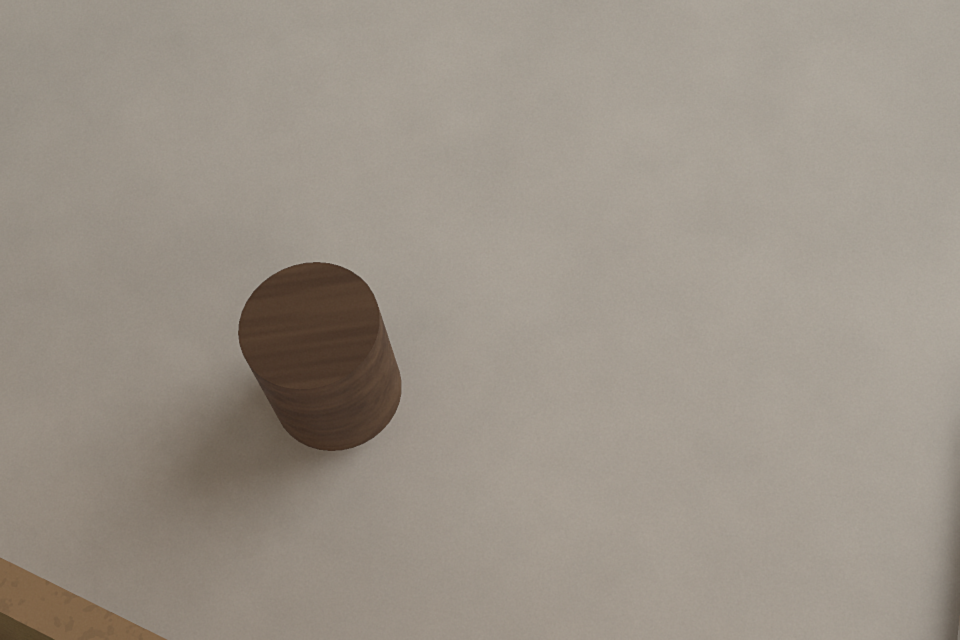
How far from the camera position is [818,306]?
399mm

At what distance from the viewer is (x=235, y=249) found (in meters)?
0.43

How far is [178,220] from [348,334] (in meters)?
0.10

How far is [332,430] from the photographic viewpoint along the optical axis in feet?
1.24

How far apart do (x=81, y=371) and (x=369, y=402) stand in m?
0.10

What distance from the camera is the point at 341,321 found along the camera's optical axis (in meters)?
0.36

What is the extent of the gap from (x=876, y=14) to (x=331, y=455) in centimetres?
23.7

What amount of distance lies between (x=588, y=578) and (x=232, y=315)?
0.458 feet

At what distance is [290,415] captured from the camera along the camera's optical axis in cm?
37.2

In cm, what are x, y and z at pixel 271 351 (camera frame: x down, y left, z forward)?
(0.9, 5.7, 35.8)

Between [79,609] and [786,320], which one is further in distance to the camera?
[786,320]

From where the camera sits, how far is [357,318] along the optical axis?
0.36 m

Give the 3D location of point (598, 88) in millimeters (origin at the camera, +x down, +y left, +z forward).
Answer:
(-78, -40, 444)

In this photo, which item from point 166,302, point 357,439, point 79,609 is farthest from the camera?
point 166,302

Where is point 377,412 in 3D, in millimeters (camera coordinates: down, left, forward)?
(27, 30, 382)

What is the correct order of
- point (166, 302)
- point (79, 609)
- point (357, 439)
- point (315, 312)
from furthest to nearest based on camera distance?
point (166, 302) → point (357, 439) → point (315, 312) → point (79, 609)

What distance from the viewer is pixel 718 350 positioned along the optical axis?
39.5cm

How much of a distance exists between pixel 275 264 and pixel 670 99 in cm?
14.2

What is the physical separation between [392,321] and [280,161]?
7.4 cm

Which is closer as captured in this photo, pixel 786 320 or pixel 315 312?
pixel 315 312

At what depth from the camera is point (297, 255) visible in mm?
424

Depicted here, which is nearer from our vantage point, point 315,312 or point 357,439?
point 315,312

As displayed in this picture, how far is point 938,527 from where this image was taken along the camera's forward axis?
36.5cm
